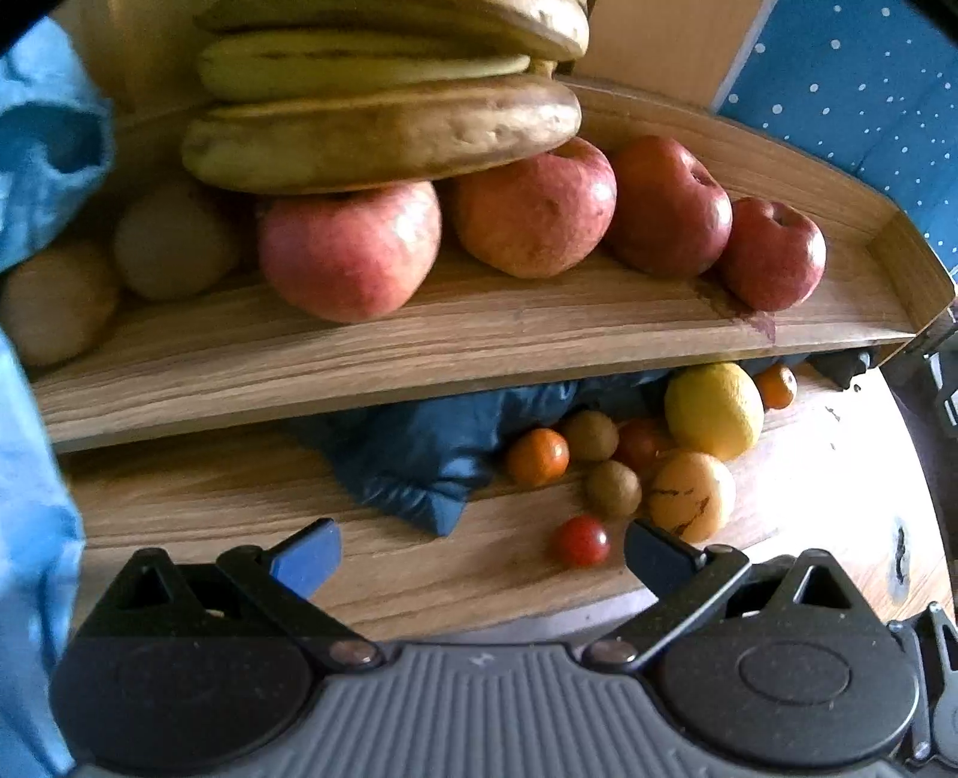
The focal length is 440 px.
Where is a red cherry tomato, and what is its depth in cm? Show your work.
Location: (581, 542)
Edges: (552, 552), (606, 534)
Size in pixels = √((606 − 552)² + (552 − 534)²) = 57 px
True size ≈ 2.6 cm
Depth = focal length × true size ÷ size in pixels = 440 × 2.6 ÷ 57 = 20.1 cm
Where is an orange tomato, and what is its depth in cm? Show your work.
Location: (537, 456)
Edges: (507, 474), (567, 444)
Size in pixels = √((567 − 507)² + (474 − 444)²) = 67 px
True size ≈ 3.1 cm
Depth = focal length × true size ÷ size in pixels = 440 × 3.1 ÷ 67 = 20.4 cm
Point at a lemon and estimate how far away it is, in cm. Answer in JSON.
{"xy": [714, 410], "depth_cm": 20.3}
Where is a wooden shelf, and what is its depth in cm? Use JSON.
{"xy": [479, 336], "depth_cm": 17.1}
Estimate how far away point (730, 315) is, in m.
0.20
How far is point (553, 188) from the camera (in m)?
0.14
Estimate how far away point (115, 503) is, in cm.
17.0
